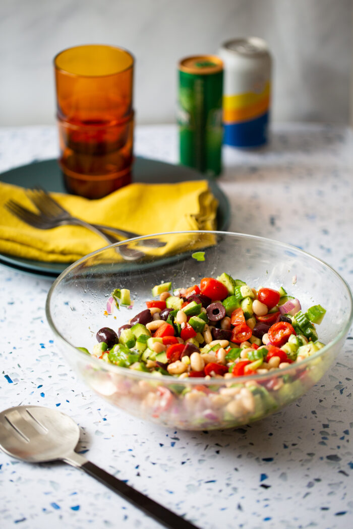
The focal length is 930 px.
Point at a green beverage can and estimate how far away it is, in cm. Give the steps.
Pixel: (201, 113)
Opposite edges: (200, 56), (203, 172)
Apparent span = √((203 − 200)² + (172 − 56)²) = 116 px
Physical span ≈ 13.2 cm
Depth = focal length × physical span ÷ apparent span = 930 × 13.2 ÷ 116 = 105.8 cm
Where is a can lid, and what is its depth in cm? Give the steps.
Pixel: (247, 46)
Opposite edges: (222, 45), (268, 48)
Apparent span = √((268 − 222)² + (48 − 45)²) = 46 px
Physical span ≈ 5.4 cm
Depth = focal length × physical span ÷ apparent span = 930 × 5.4 ÷ 46 = 109.2 cm
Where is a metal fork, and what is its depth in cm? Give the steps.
Pixel: (64, 214)
Opposite edges: (27, 194), (163, 245)
Apparent span = √((163 − 27)² + (245 − 194)²) = 145 px
Physical span ≈ 15.1 cm
Depth = focal length × physical span ÷ apparent span = 930 × 15.1 ÷ 145 = 96.8 cm
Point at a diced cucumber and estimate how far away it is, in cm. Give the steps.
Pixel: (306, 326)
Opposite edges: (297, 312), (315, 340)
Apparent span = √((315 − 297)² + (340 − 312)²) = 33 px
Physical span ≈ 2.8 cm
Depth = focal length × physical span ÷ apparent span = 930 × 2.8 ÷ 33 = 78.9 cm
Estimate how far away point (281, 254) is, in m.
0.817
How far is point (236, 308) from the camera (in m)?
0.781
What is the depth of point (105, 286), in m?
0.813
